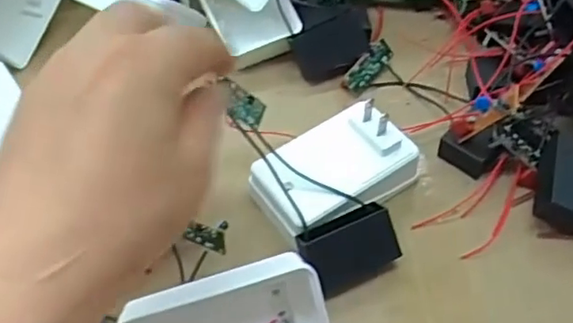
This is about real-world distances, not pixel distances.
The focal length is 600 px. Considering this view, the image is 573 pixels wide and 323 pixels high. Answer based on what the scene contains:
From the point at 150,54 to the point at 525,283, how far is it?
22.5cm

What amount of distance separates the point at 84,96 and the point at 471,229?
0.745 ft

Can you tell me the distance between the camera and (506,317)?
0.302m

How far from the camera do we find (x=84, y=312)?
6.91 inches

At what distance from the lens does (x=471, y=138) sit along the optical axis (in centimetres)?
34.4

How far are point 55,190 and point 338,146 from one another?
0.624ft

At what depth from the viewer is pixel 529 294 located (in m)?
0.308

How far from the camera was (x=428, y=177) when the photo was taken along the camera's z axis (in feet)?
1.168

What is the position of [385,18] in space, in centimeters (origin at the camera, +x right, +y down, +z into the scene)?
(7.4, -10.6, 44.8)

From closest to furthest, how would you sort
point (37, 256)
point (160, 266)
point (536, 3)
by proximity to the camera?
point (37, 256) → point (160, 266) → point (536, 3)

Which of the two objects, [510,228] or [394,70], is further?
[394,70]

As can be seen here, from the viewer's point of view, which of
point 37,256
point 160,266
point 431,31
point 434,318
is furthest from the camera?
point 431,31

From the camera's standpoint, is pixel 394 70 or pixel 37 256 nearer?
pixel 37 256

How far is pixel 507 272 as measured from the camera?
0.315 metres

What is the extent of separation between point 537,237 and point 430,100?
0.372 feet

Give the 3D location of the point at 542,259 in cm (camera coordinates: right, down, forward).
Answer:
(13.5, 5.2, 32.0)

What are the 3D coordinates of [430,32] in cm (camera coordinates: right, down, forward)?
(10.3, -9.2, 43.4)

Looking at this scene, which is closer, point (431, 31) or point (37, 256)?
point (37, 256)

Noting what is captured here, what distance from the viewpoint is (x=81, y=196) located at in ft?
0.572

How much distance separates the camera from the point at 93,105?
184 mm

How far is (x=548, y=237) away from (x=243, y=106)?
0.593 feet

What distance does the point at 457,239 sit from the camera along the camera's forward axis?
33.0 centimetres

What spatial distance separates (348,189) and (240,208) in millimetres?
69
